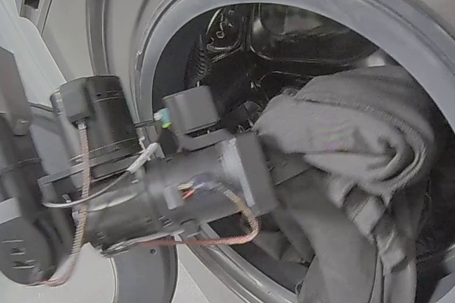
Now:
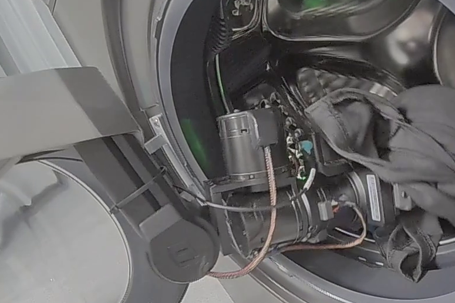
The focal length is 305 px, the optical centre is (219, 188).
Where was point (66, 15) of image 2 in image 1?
[56, 39]
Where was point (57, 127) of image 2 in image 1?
moved
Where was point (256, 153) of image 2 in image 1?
moved
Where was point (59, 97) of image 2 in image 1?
moved
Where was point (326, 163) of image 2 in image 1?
moved
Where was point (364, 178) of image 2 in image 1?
moved
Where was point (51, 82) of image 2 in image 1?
moved
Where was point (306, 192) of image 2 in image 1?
moved
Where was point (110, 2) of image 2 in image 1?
[95, 32]
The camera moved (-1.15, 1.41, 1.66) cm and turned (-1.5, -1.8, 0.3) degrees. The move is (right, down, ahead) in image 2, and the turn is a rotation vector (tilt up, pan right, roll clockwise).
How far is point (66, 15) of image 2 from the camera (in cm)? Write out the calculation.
In image 1: (56, 39)
Lens distortion: too large to triangulate
Estimated depth ~ 30.8 cm
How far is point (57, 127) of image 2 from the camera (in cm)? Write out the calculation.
In image 1: it moved, so can't triangulate
Estimated depth ~ 19.2 cm
